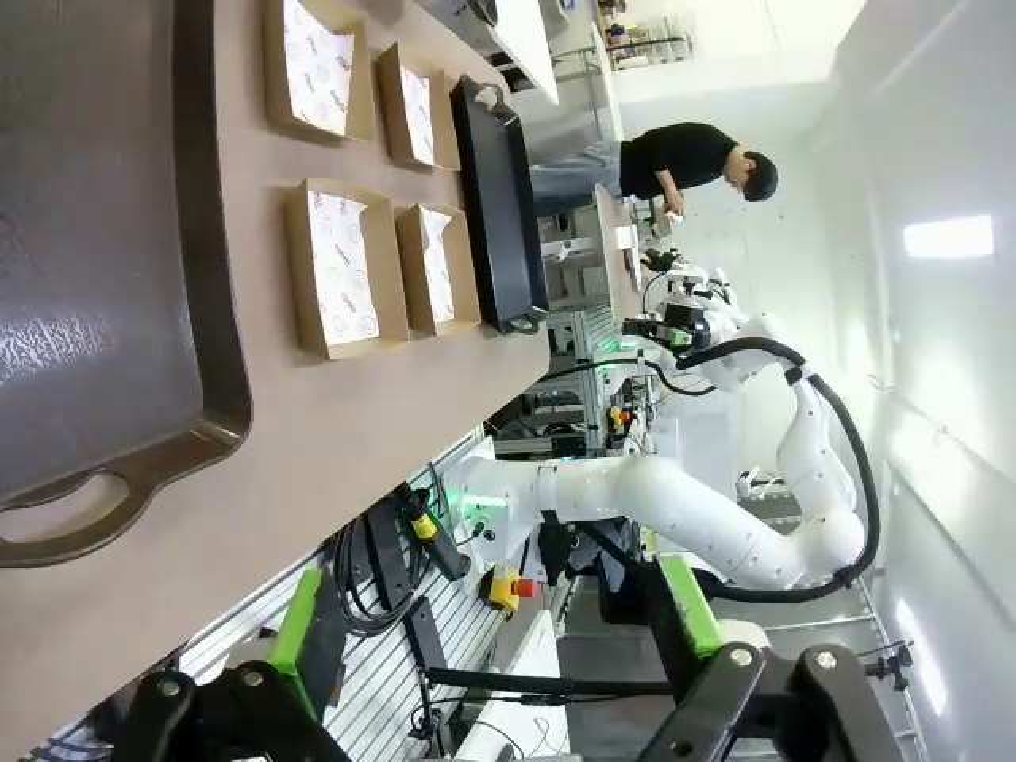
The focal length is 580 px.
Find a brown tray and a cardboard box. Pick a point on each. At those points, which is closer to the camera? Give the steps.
Brown tray: pixel (124, 377), depth ≈ 27.3 cm
Cardboard box: pixel (346, 334), depth ≈ 49.4 cm
Comparison: 27.3 < 49.4
Answer: brown tray
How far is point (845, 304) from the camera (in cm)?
415.9
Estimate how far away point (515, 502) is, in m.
0.988
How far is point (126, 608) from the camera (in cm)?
25.5
